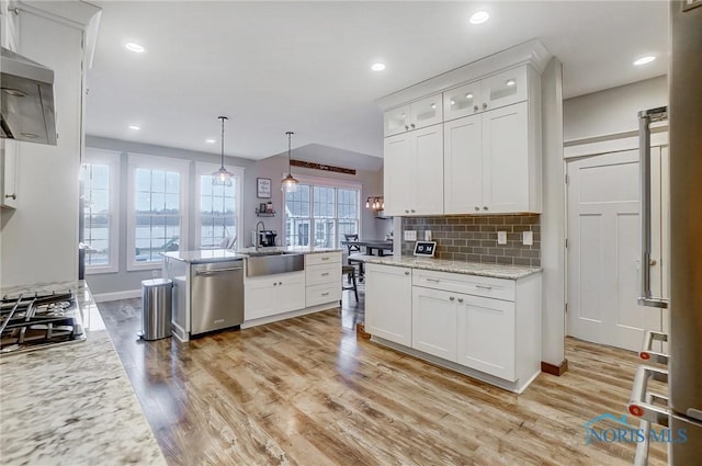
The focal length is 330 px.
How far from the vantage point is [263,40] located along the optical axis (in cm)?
245

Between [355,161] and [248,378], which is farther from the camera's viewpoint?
[355,161]

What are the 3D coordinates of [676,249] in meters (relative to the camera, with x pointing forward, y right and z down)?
(0.68, 0.67, 0.03)

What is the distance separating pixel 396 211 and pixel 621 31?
7.26 feet

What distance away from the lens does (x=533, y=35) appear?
237 cm

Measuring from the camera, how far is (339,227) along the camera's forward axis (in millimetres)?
8891

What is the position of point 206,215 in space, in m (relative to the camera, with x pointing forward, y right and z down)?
(6.35, -2.80, -0.34)

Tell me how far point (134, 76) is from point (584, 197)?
4.57m

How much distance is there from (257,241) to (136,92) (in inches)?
141

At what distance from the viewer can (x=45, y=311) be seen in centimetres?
130

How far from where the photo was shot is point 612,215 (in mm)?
3213

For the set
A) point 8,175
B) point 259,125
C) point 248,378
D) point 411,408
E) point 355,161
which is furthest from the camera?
point 355,161

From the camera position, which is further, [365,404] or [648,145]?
[365,404]

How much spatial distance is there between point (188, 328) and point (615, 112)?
4.82 metres

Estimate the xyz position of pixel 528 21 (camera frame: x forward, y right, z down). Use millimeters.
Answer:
(2215, 1200, -1434)

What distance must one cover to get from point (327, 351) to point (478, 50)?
2.95 meters

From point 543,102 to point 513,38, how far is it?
63 centimetres

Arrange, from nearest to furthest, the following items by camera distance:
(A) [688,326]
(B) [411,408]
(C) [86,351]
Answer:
1. (A) [688,326]
2. (C) [86,351]
3. (B) [411,408]

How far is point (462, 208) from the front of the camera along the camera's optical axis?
2.96 metres

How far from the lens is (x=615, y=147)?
3174mm

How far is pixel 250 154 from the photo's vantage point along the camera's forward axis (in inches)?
251

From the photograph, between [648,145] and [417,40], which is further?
[417,40]

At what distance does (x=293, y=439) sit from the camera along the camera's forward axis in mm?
1892
